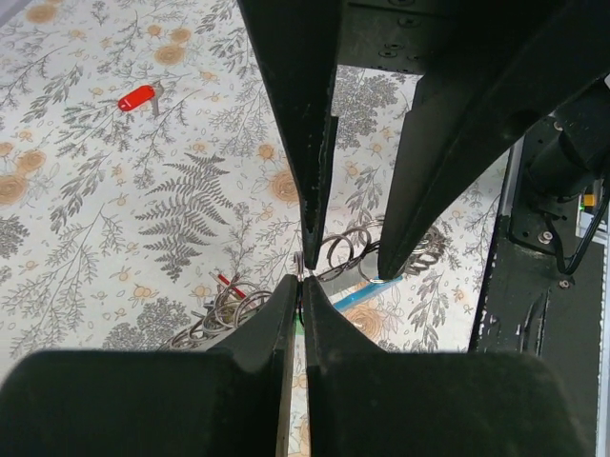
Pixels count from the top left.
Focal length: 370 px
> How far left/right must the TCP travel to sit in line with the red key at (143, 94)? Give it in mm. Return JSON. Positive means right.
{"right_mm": -205}
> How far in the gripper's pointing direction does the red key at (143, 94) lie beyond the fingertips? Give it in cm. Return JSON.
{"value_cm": 35.6}
